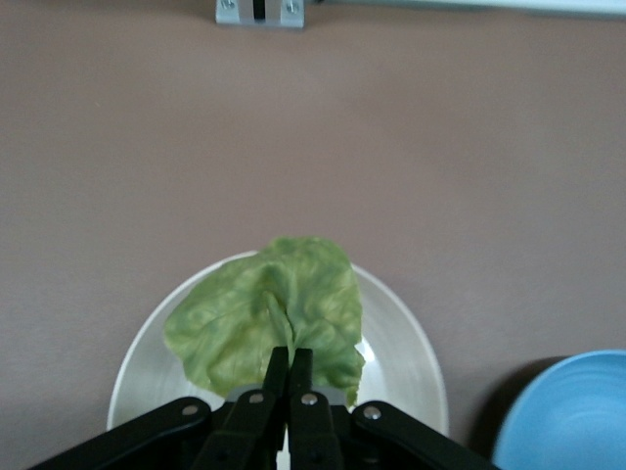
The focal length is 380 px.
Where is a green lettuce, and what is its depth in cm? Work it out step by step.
Pixel: (290, 296)
Edges: (173, 310), (360, 322)
Apparent size = √((360 − 173)² + (322 − 310)²) = 187 px
Real size ≈ 8.1 cm
Depth = focal length × real size / apparent size = 380 × 8.1 / 187 = 16.5 cm
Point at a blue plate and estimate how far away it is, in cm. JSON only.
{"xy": [565, 421], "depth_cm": 25.1}
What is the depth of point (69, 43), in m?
0.320
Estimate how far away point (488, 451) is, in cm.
24.7
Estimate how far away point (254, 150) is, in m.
0.304
